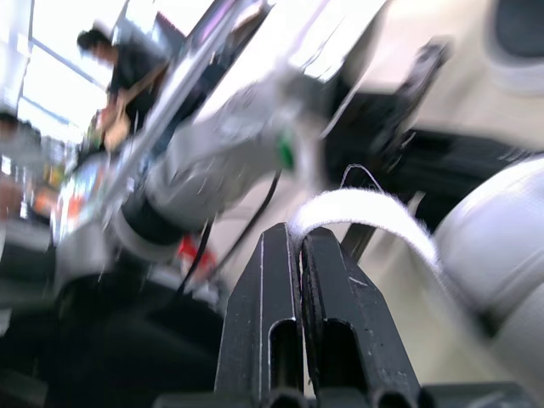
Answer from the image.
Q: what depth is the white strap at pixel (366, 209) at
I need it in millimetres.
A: Looks like 80 millimetres.
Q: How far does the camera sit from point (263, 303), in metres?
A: I'd say 0.064 metres.
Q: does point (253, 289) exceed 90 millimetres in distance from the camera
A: No.
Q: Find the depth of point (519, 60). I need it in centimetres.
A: 16.4 centimetres from the camera.
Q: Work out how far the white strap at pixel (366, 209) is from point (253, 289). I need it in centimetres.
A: It comes to 3.4 centimetres.
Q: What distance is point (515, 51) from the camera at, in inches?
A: It's 6.6 inches away.
